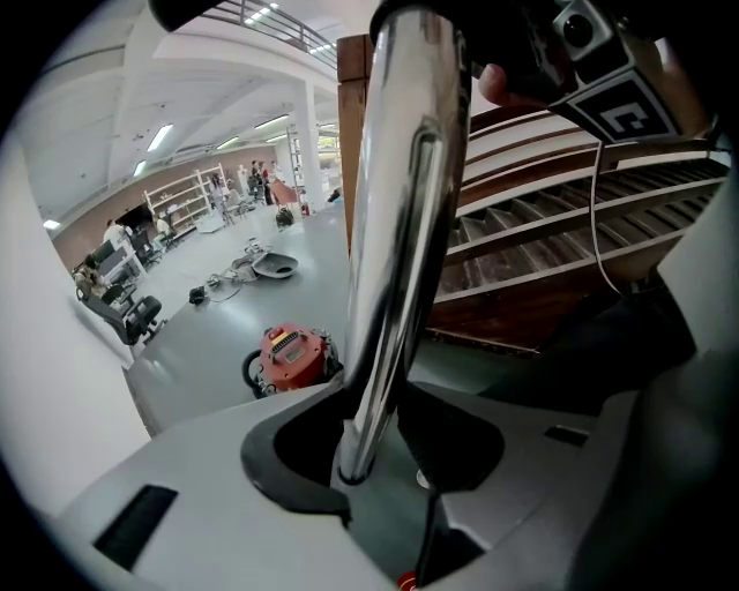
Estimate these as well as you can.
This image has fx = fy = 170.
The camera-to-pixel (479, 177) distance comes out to 1.25 metres.
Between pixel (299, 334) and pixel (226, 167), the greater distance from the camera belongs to pixel (226, 167).
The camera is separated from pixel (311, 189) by 2.97 metres.
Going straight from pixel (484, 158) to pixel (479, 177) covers 0.19 metres.
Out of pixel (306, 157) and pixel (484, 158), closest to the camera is pixel (484, 158).
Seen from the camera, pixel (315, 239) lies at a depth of 2.31 metres.
